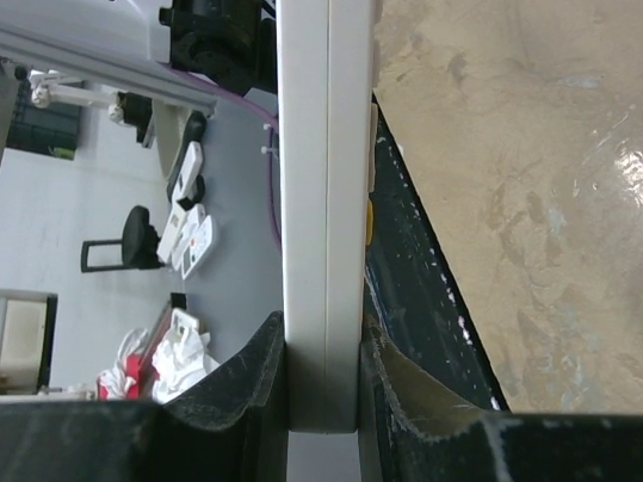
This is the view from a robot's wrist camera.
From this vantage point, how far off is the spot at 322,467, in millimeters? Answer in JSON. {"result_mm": 370}
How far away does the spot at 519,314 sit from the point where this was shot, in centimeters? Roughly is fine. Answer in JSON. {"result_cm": 24}
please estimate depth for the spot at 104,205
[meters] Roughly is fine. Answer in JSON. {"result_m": 2.72}
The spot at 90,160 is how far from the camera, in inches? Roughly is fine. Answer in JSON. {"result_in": 112}
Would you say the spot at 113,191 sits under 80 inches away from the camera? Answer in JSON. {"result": false}
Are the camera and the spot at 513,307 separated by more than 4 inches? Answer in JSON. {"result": true}
